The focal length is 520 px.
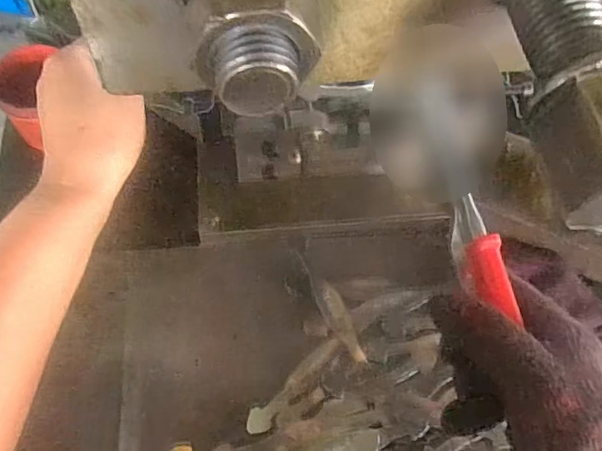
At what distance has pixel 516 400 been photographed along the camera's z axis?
0.883ft

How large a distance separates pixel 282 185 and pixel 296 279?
84mm

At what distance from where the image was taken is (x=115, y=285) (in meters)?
0.444

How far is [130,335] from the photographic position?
42.9 centimetres

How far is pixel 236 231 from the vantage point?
464 mm

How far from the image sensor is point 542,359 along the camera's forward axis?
266 millimetres

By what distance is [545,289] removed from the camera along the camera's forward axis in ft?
1.422

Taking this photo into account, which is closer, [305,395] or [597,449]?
[597,449]

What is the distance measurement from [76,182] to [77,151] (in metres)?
0.018

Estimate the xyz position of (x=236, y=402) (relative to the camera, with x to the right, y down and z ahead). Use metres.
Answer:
(-0.052, 0.141, 0.410)

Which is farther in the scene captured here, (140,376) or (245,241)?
(245,241)

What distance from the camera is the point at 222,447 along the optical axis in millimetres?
393

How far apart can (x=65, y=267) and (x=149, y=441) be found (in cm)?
18.1

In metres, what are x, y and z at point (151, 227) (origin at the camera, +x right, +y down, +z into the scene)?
(-0.135, 0.002, 0.462)

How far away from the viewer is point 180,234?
1.520 feet

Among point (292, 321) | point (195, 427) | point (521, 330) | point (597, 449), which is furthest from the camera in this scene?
point (292, 321)

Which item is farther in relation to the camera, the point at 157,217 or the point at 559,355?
the point at 157,217

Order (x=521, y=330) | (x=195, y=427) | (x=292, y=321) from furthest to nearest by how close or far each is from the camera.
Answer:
1. (x=292, y=321)
2. (x=195, y=427)
3. (x=521, y=330)

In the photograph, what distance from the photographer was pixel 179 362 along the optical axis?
1.386 ft

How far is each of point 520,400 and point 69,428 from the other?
31.9 centimetres

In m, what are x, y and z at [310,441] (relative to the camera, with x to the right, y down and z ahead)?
(0.007, 0.164, 0.394)

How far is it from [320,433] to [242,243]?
0.170 meters

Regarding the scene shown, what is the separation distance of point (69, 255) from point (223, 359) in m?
0.185
